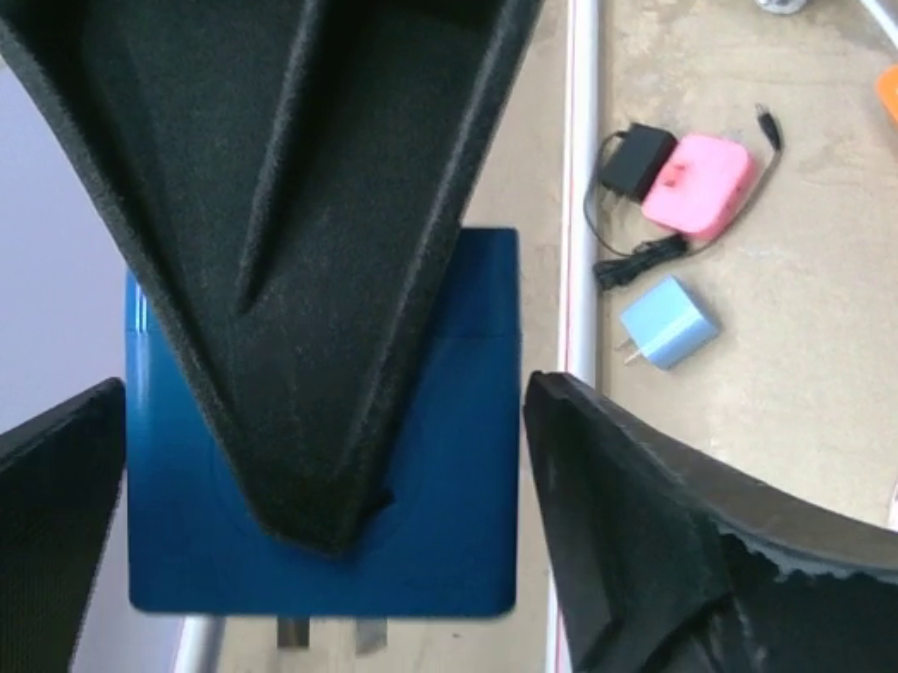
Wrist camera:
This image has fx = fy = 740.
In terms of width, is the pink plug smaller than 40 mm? No
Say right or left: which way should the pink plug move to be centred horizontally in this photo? Left
